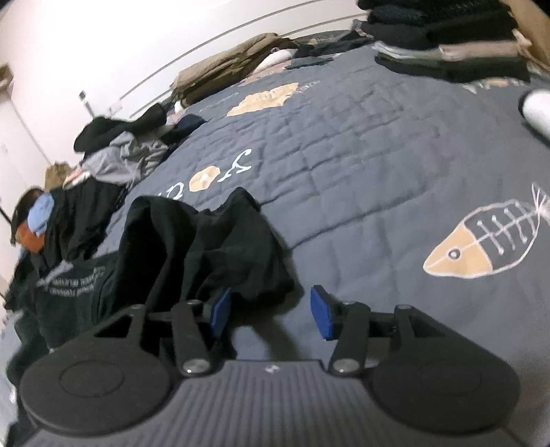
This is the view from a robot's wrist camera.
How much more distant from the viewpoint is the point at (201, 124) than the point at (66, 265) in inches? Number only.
11.8

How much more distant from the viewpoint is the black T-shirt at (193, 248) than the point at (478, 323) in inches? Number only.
3.3

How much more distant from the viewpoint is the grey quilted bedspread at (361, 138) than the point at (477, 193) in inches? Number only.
5.1

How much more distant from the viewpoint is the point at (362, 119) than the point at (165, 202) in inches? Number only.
4.2

